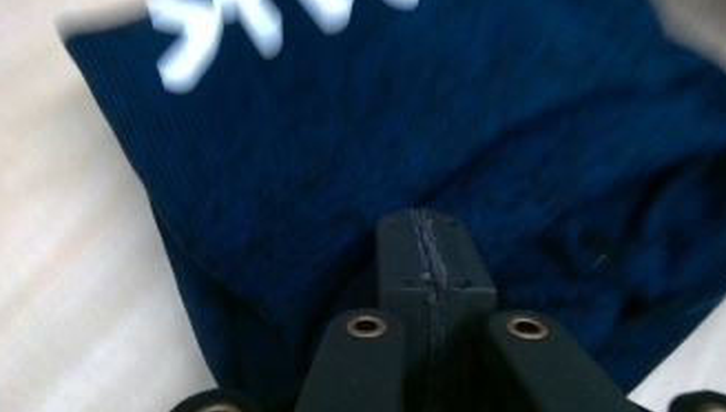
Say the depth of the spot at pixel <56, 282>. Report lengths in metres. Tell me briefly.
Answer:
The camera sees the spot at pixel <56, 282> at a depth of 0.145 metres.
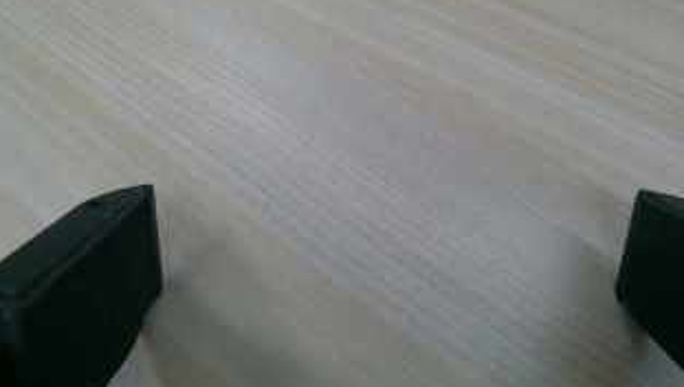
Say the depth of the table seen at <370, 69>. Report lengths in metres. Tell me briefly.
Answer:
The camera sees the table seen at <370, 69> at a depth of 0.124 metres.
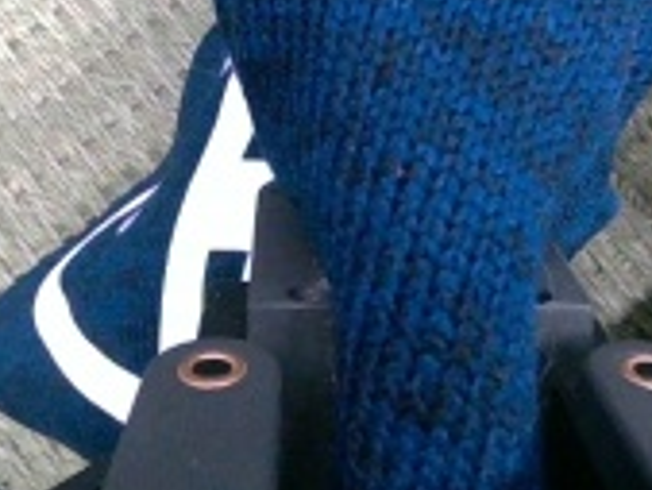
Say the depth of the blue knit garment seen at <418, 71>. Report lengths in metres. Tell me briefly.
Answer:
The camera sees the blue knit garment seen at <418, 71> at a depth of 0.085 metres.
